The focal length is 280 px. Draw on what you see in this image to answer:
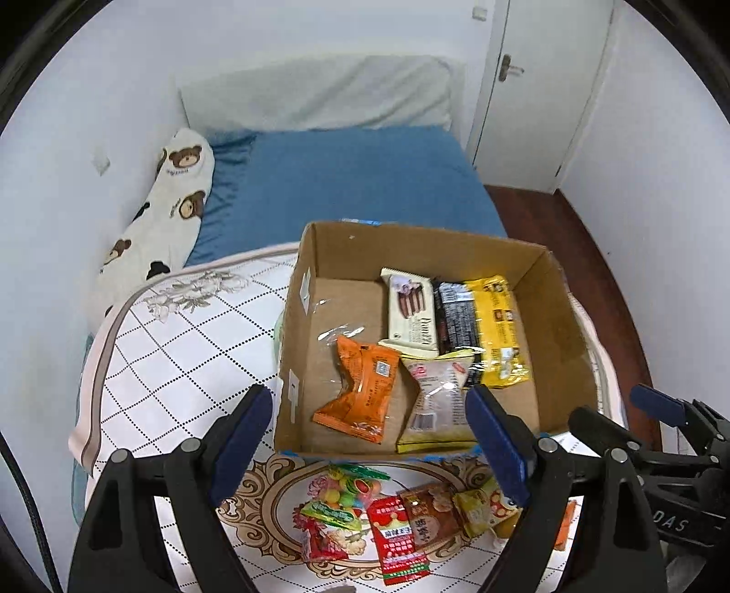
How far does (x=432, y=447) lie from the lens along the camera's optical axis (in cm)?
27.2

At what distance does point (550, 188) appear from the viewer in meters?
1.671

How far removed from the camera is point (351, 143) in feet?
3.692

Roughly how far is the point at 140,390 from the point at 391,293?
350mm

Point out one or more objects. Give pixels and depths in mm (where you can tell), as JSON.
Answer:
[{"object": "white wafer pack", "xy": [411, 310], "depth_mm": 340}, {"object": "quilted mat", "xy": [174, 347], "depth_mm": 300}, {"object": "bear-print pillow", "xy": [169, 205], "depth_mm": 834}, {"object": "door", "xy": [539, 91]}, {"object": "black pack", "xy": [454, 317], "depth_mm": 338}, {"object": "yellow pack", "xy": [497, 329], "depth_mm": 321}]

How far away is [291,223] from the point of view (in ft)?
2.907

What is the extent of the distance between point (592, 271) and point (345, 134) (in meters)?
1.665

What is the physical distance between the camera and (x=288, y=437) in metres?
0.225

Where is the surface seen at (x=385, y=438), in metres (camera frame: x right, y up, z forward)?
(0.022, -0.144, 0.283)

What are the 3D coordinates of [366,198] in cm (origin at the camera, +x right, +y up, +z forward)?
(0.5, 37.5, 94.3)

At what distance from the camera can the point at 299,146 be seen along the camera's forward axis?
43.72 inches

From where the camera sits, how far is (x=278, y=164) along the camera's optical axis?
104.2 cm

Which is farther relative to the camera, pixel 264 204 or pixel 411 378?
pixel 264 204

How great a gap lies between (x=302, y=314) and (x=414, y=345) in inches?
5.20

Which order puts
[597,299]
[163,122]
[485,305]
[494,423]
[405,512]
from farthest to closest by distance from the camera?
[597,299] > [163,122] > [485,305] > [405,512] > [494,423]

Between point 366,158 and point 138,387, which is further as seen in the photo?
point 366,158

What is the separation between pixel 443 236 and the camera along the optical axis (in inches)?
12.59

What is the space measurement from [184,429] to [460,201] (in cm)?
103.2
